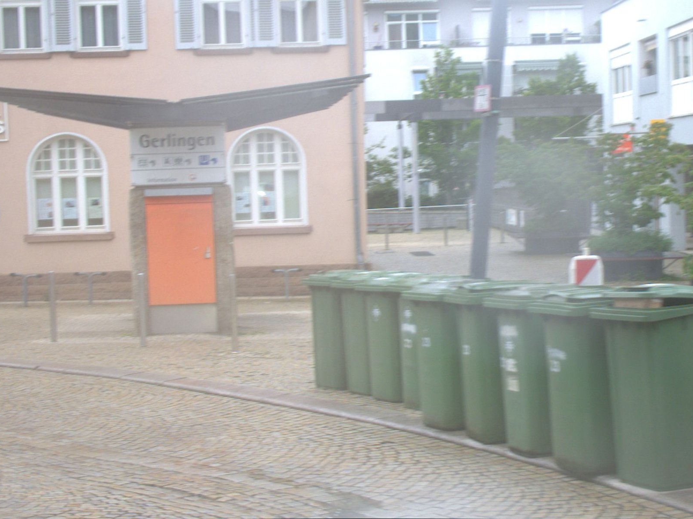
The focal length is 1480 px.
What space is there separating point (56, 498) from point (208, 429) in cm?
251

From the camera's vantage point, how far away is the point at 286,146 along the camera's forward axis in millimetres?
30571

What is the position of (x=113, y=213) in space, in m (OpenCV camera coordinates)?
(-4.76, -0.94, 30.37)

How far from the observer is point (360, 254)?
1197 inches

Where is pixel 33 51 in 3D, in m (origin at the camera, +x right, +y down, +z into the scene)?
(-6.30, -4.16, 29.92)

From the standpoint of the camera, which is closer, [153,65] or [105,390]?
[105,390]

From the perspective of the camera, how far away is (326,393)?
44.9ft

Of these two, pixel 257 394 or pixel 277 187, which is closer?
pixel 257 394

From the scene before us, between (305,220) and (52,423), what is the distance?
58.4ft

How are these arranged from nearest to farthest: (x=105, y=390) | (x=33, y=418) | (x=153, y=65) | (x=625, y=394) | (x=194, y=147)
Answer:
(x=625, y=394), (x=33, y=418), (x=105, y=390), (x=194, y=147), (x=153, y=65)

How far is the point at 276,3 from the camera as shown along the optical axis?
2989cm

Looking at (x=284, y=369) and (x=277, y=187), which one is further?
(x=277, y=187)

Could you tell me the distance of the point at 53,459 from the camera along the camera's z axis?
11.1 m

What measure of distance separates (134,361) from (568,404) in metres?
9.19

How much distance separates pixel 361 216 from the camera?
99.6 feet

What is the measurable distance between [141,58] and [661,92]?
1871cm

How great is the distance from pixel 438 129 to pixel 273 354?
55.6m

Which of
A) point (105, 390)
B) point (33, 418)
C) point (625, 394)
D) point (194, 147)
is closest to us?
point (625, 394)

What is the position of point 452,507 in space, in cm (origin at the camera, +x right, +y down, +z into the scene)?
(61, 143, 858)

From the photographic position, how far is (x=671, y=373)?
7.91 m

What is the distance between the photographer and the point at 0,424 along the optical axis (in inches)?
522

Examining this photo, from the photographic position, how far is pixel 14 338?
21048 mm

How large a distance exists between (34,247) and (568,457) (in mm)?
22676
